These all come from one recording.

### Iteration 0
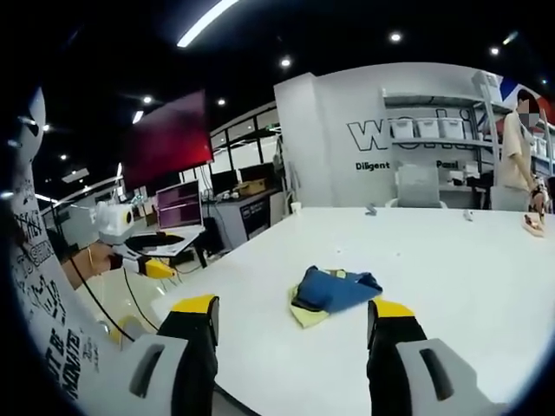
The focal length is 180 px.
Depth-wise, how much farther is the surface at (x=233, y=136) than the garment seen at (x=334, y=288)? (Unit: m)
3.86

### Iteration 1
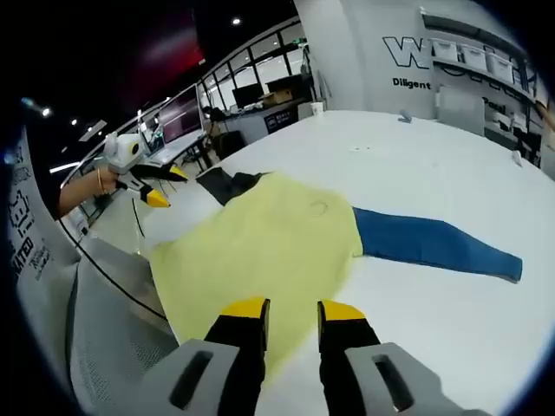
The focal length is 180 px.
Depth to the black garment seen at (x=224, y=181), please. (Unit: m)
0.50
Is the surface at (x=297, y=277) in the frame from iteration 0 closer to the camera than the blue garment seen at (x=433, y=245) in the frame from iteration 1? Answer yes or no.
No.
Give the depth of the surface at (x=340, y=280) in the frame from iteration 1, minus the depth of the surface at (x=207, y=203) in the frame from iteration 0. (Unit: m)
-2.58
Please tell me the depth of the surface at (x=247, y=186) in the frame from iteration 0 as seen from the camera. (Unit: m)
2.54
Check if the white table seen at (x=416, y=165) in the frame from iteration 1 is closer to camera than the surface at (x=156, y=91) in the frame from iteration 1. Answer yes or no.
Yes.
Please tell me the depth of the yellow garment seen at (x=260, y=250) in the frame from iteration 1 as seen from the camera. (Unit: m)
0.28
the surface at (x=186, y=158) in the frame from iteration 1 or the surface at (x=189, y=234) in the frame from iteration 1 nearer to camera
surface at (x=189, y=234) in the frame from iteration 1
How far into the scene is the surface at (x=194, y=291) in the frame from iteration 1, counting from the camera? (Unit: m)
0.24
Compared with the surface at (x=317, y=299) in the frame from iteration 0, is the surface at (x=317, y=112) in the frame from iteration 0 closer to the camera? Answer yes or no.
No.
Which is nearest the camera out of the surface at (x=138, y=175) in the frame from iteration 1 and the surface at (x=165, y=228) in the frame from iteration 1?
surface at (x=138, y=175) in the frame from iteration 1
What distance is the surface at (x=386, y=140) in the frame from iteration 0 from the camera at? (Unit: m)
2.26
